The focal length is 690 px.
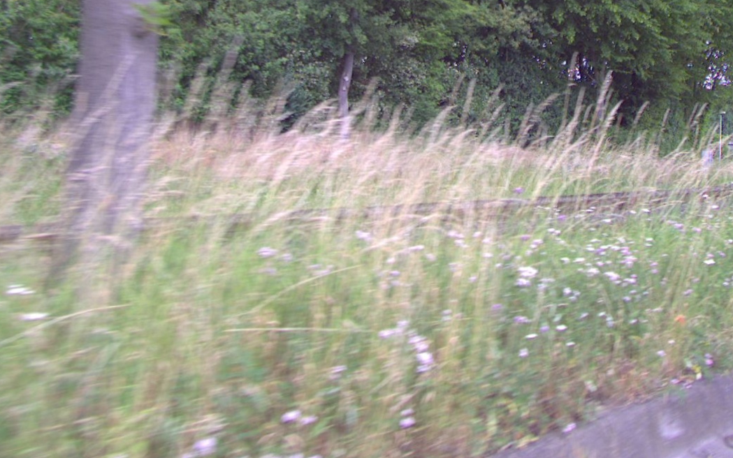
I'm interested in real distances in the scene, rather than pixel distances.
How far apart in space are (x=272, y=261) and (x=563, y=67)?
65.1 ft

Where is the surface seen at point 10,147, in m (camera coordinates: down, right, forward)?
(-1.57, -6.86, 14.37)

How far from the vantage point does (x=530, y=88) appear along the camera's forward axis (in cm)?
2452

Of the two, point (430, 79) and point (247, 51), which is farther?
point (430, 79)

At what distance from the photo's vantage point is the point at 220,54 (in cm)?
1709

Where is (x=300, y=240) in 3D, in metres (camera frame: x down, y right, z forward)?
(0.14, -0.95, 10.61)

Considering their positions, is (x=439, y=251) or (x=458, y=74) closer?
(x=439, y=251)

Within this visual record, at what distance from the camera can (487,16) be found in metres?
22.3

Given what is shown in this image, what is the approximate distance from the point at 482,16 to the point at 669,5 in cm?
751

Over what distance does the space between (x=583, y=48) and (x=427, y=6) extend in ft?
33.7

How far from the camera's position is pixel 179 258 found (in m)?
9.35

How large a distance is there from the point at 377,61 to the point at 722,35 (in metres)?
20.6

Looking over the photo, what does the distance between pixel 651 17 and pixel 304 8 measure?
44.2 ft

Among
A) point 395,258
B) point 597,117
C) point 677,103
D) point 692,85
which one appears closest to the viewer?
point 395,258

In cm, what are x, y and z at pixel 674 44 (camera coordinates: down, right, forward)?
(-811, 1417, 2988)

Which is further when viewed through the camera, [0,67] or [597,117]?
[597,117]

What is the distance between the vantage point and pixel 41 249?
11.0 feet

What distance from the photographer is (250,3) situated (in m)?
18.4

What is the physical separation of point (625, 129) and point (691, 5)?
20.4ft

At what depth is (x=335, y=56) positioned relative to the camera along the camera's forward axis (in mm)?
19898

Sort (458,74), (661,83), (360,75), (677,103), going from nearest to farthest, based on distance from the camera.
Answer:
(360,75)
(458,74)
(661,83)
(677,103)

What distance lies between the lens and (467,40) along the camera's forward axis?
72.2ft

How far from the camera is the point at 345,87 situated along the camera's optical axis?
1926 centimetres
